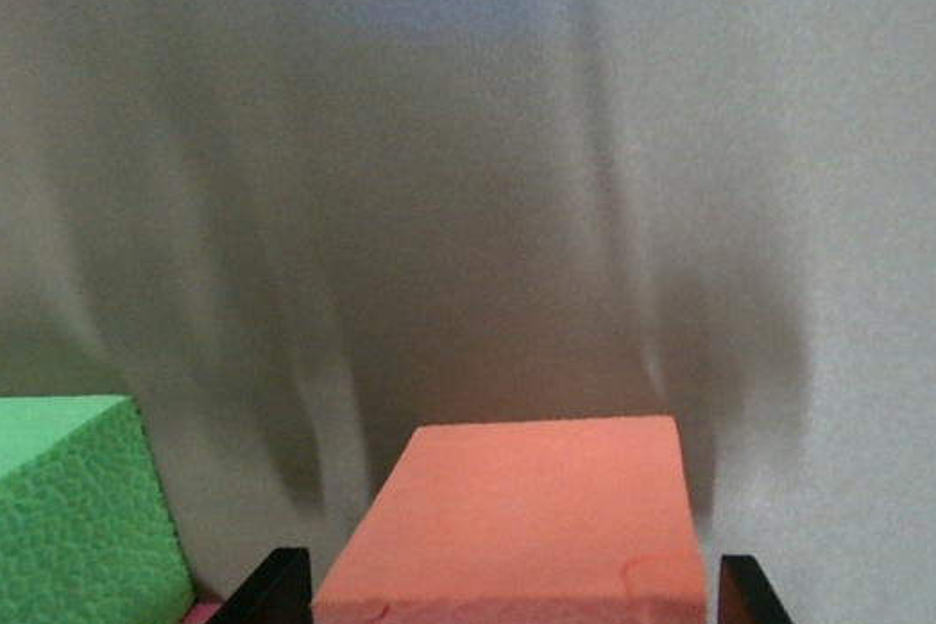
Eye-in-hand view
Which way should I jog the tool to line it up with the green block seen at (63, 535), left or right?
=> left
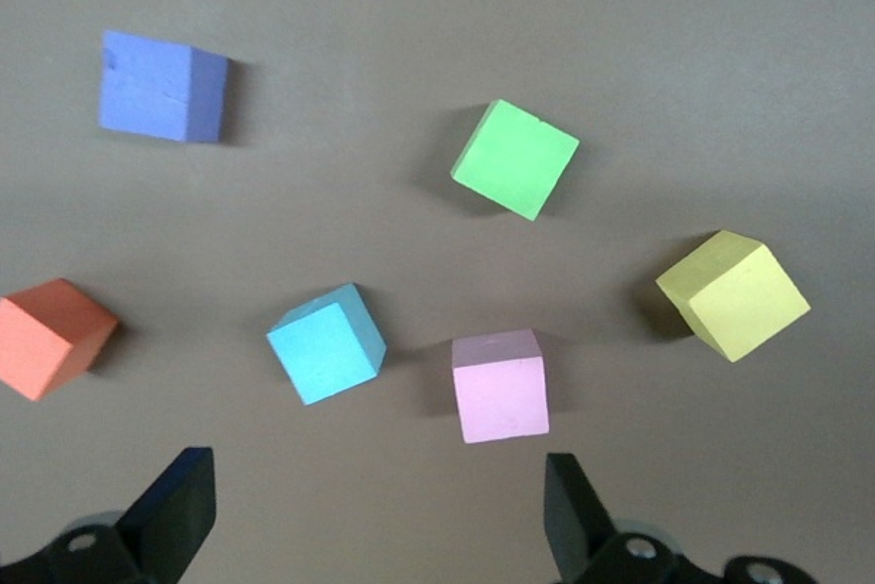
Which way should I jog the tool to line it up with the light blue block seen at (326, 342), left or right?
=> left
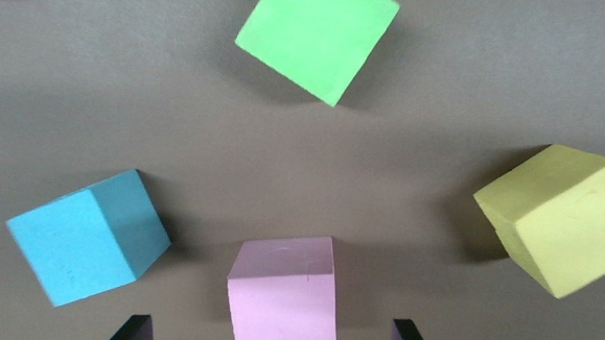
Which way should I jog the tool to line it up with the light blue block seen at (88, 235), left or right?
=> left
